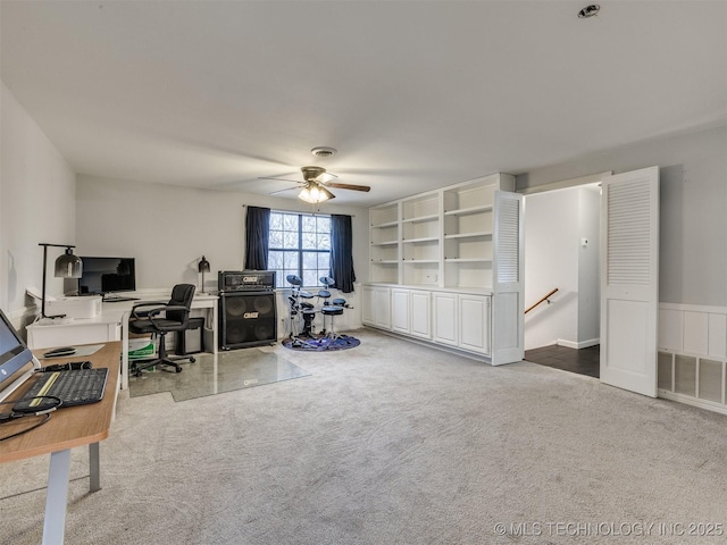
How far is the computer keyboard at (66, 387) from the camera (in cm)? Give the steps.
Edge pixels: (17, 400), (105, 388)
Physical span ≈ 31.4 cm
Span in pixels = √((105 - 17)² + (400 - 388)²) = 89 px
Focal length ≈ 360 px
Distance from the camera = focal length × physical span / span in pixels = 360 × 31.4 / 89 = 127.0 cm
